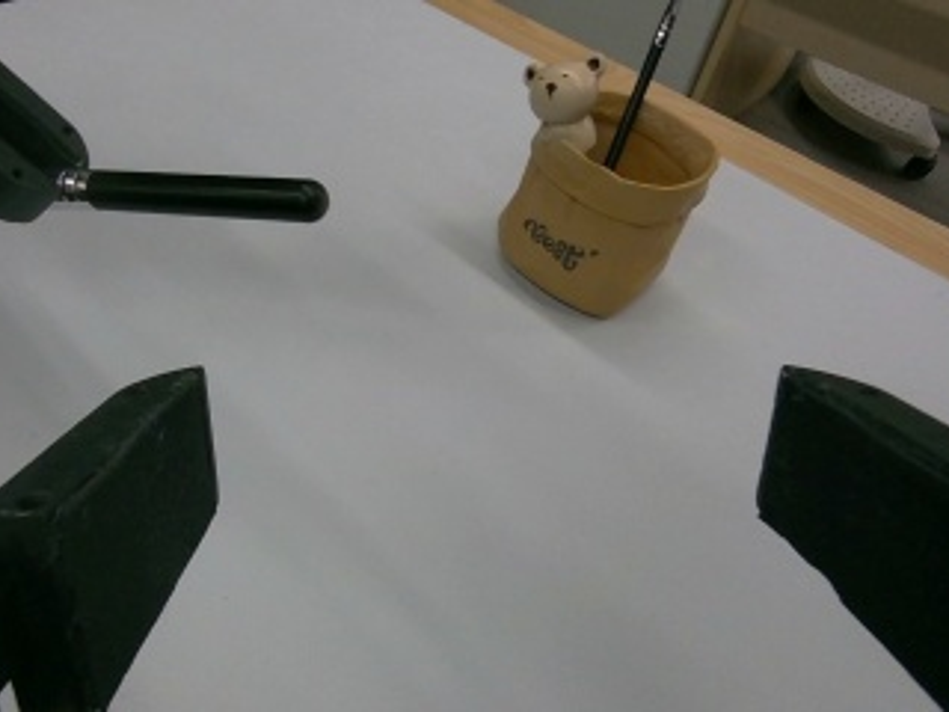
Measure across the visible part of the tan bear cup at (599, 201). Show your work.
Actual span ~ 9.8 cm
Edges: (550, 291), (654, 105)
Apparent span = sqrt((654 - 550)**2 + (291 - 105)**2) = 213 px
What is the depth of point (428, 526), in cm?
23.4
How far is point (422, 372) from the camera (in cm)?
28.0
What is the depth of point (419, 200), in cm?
35.7
